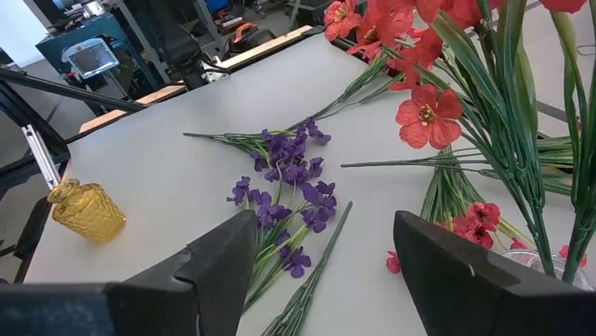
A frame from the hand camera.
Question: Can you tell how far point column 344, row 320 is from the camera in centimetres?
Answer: 29.0

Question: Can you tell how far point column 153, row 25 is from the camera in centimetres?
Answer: 63.0

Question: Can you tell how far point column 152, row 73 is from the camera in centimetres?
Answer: 263.6

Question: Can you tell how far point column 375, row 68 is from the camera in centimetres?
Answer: 57.9

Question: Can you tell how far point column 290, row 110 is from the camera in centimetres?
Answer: 60.1

